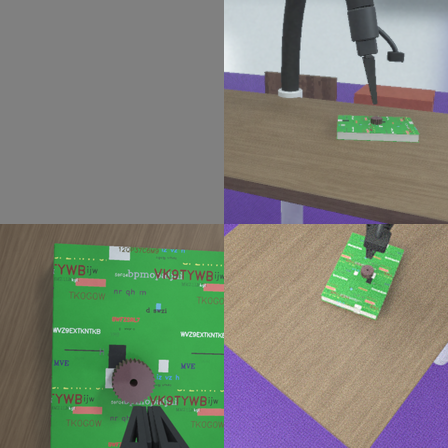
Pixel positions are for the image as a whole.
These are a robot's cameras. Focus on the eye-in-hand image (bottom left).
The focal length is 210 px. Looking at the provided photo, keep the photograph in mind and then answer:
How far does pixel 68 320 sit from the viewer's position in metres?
0.161

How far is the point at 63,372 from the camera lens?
163mm

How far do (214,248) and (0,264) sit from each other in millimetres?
183

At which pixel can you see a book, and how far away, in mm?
[147, 325], 161 mm

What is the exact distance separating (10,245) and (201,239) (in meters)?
0.163

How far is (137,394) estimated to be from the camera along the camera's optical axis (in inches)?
5.85

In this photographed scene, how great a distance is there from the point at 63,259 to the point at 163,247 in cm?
8.5

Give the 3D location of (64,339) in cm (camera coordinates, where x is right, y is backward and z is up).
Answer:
(-3.6, -16.2, -0.2)

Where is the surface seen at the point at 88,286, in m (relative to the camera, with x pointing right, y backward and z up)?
(-0.017, -0.160, 0.038)

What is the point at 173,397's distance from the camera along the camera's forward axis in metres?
0.163

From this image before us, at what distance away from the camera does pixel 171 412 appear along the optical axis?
0.538 feet

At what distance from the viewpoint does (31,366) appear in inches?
7.24

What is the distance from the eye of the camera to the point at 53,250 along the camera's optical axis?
7.06 inches

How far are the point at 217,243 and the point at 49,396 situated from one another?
198 millimetres

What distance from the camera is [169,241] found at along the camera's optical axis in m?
0.178

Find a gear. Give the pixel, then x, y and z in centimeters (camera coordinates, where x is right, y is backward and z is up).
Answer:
(135, 387), at (1.7, -14.8, -3.6)
